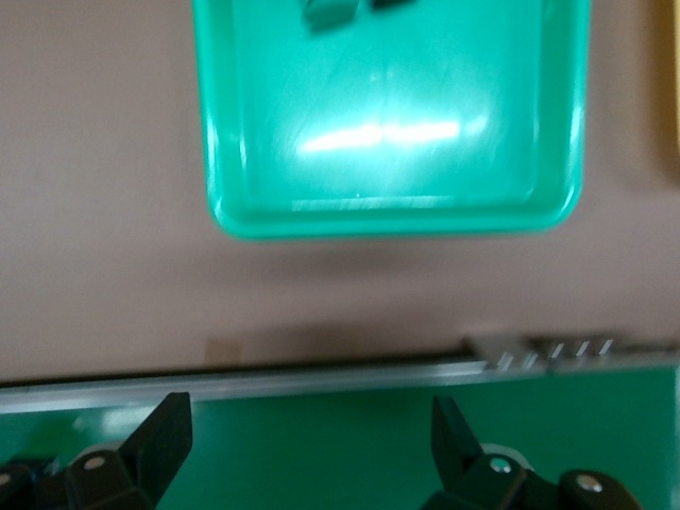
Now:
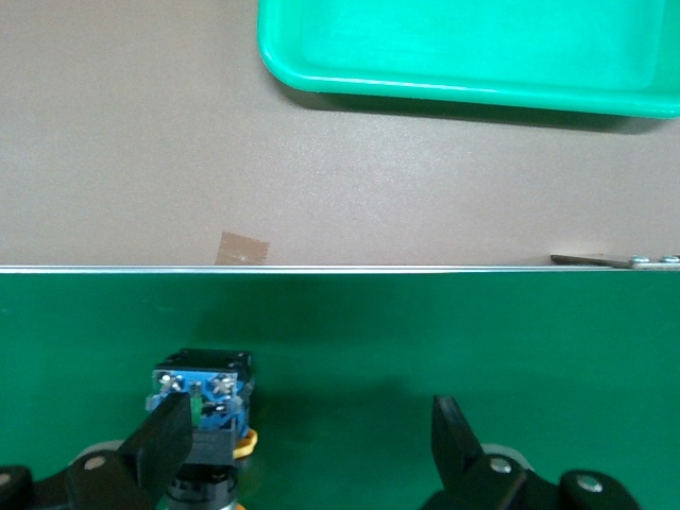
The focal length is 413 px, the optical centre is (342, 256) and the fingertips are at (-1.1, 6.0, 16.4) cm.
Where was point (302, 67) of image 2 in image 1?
[246, 219]
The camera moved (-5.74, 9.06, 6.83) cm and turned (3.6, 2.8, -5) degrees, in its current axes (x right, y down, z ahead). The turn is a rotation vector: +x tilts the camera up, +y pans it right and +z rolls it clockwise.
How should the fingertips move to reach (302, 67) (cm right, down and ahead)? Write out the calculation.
Match in image 1: (246, 219)
Lens distortion: small
Without the rotation = (246, 219) rotated by (-3.6, -2.8, 5) degrees = (227, 236)
Parallax in y = 236 − 67 = 169 px
Pixels from centre = 236 − 256 = -20 px
Depth = (focal length × move down − pixels from centre × move ahead) / parallax = (413 × 9.06 − (-20) × 6.83) / 169 = (3741.78 − (-136.6)) / 169 = 3878.38 / 169 = 22.9 cm
Right of the camera = (x − centre x) × depth / focal length = (302 − 342) × 22.9 / 413 = -2.2 cm
Down from the camera = (y − centre y) × depth / focal length = (67 − 256) × 22.9 / 413 = -10.5 cm
From the fingertips = (right, down, depth) − fingertips = (-2.2, -10.5, 22.9) − (-1.1, 6.0, 16.4) = (-1.1, -16.5, 6.5) cm
Between the fingers? no
